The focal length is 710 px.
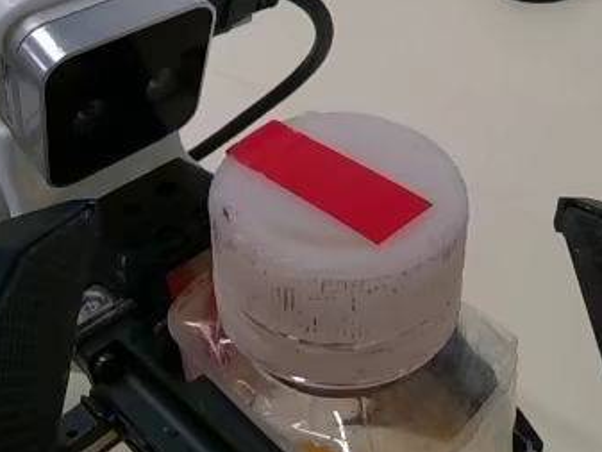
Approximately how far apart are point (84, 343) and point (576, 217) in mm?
110

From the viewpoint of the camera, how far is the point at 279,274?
4.30 inches

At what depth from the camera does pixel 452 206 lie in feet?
0.381

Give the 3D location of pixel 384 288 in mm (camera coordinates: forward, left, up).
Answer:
(108, -13, -9)

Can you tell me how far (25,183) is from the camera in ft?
0.556

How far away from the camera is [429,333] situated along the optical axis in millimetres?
122

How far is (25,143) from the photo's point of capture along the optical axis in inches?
6.06

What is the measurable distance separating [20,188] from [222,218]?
7.9 cm

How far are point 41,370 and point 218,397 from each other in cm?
6.6

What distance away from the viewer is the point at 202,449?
0.137m

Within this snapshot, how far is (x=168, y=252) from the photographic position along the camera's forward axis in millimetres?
170

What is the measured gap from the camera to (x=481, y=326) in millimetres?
143

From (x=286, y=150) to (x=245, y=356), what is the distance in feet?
0.124

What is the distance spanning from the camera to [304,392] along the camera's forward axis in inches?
4.90

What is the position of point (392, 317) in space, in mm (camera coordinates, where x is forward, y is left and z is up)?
(113, -14, -14)

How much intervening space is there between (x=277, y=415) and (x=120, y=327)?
54 millimetres

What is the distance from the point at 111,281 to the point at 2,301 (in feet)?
0.335

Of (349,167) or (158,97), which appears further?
(158,97)

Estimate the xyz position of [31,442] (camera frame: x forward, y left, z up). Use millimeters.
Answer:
(75, 29, -23)
